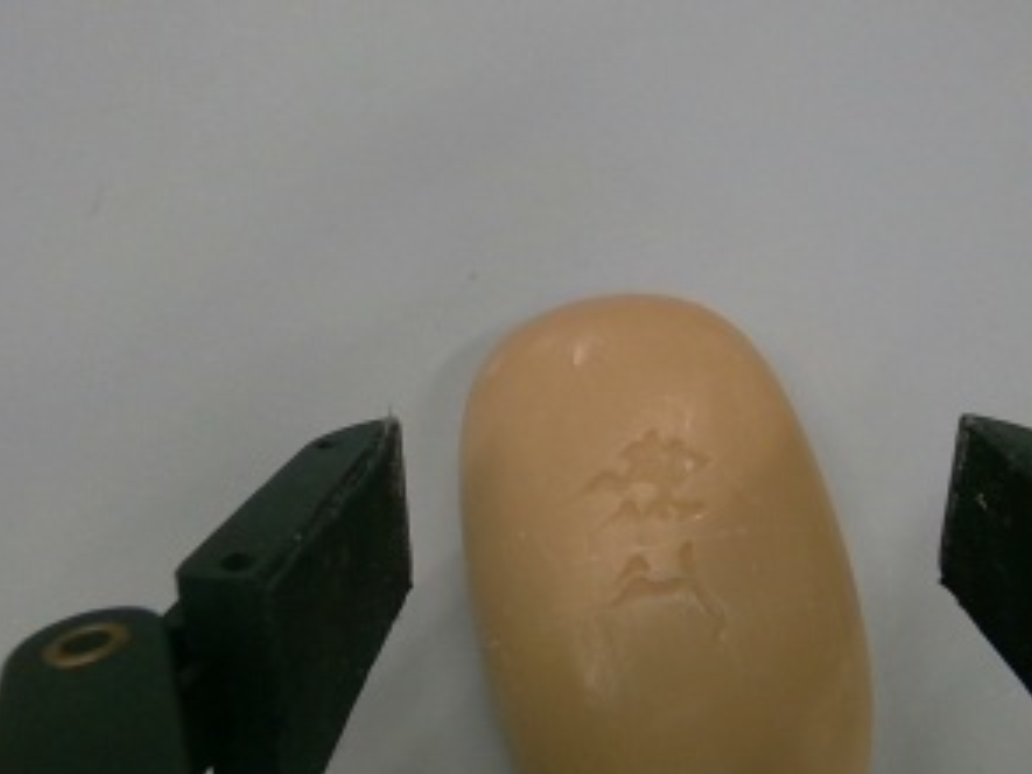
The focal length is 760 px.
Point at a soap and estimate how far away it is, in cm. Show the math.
Position in the image: (662, 586)
Edge pixels: (478, 606), (840, 546)
Size in pixels = sqrt((840 - 478)^2 + (606 - 546)^2) = 367 px
Real size ≈ 5.4 cm
Distance from the camera = focal length * real size / size in pixels = 760 * 5.4 / 367 = 11.2 cm
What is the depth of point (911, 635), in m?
0.127
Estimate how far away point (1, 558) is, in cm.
12.7
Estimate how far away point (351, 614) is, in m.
0.080
